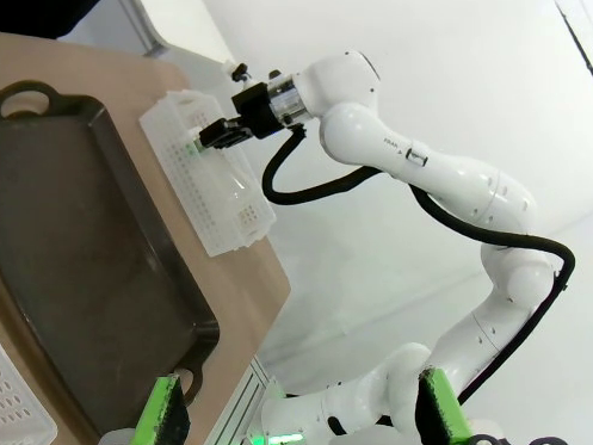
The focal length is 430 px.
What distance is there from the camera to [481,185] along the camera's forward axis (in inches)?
24.24

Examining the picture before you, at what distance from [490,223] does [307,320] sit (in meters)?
1.222

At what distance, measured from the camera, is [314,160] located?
1.540 metres

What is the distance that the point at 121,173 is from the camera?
21.81 inches

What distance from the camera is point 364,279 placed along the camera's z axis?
164.5 centimetres

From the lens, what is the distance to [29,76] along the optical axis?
0.464 metres

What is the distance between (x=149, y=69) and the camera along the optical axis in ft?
2.598

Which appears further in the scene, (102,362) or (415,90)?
(415,90)

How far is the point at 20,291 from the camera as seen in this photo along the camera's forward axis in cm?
34.3

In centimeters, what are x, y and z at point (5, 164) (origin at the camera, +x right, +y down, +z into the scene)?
(-30.4, -6.6, 38.1)

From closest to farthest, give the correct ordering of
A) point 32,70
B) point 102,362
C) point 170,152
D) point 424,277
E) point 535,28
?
1. point 102,362
2. point 32,70
3. point 170,152
4. point 535,28
5. point 424,277

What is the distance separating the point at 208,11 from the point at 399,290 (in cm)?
125.1

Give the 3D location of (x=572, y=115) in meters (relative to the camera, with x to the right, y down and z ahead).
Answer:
(0.968, -0.392, 1.282)

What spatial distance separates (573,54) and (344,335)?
1.413 meters

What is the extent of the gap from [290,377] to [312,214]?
778 mm

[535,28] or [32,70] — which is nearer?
[32,70]

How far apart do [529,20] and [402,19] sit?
447mm

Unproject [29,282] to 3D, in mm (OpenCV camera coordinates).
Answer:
(-254, 53, 355)

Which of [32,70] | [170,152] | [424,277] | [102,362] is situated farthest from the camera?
[424,277]

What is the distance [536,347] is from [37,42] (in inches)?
73.46

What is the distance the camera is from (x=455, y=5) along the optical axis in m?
1.249

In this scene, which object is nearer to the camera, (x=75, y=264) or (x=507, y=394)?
(x=75, y=264)

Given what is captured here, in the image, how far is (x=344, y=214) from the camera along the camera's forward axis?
157.4 centimetres
